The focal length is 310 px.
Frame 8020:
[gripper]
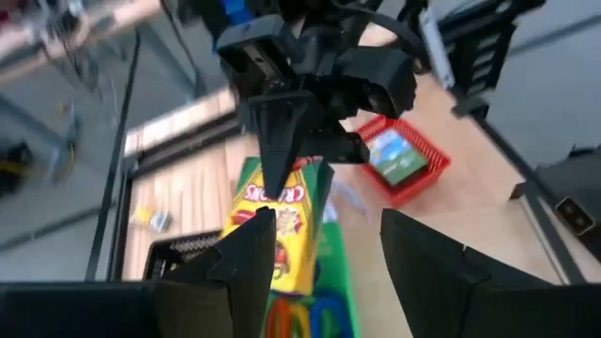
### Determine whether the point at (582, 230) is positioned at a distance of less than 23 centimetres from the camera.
nope

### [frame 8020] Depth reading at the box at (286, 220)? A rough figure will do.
22 centimetres

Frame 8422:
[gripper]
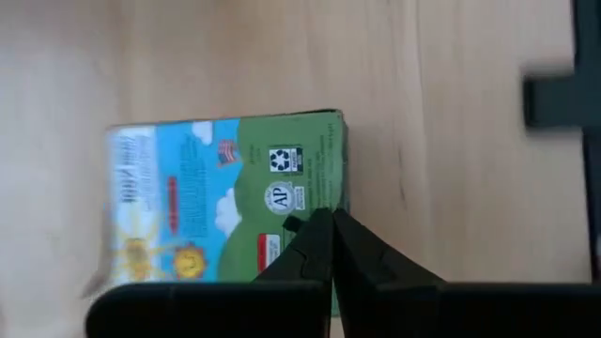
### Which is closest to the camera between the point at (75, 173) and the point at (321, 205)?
the point at (321, 205)

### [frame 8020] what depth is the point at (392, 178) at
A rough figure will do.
50 centimetres

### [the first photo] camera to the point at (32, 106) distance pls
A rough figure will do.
298 centimetres

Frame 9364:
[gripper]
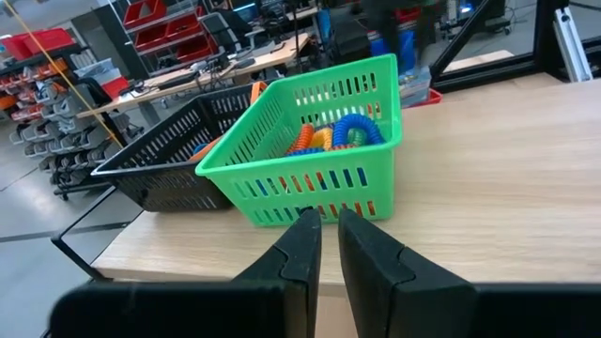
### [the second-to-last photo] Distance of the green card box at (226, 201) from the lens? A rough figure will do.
12 centimetres

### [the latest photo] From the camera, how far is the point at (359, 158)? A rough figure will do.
15 centimetres

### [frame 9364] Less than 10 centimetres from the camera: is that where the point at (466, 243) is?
nope

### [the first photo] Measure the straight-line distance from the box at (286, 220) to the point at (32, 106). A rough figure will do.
390 centimetres

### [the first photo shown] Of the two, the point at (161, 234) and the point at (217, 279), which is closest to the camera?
the point at (217, 279)

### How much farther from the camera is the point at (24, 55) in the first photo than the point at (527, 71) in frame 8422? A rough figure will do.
153 centimetres

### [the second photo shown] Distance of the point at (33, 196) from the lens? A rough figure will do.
17 centimetres

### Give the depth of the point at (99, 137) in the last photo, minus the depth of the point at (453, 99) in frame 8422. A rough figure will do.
245 centimetres

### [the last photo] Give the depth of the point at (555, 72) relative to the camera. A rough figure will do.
57 centimetres

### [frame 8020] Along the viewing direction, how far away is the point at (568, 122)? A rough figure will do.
139 centimetres

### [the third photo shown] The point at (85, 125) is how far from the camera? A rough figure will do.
249 centimetres

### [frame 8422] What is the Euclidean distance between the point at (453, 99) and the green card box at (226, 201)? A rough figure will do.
11 centimetres

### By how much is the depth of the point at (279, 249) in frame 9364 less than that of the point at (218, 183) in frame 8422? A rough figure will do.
4 centimetres

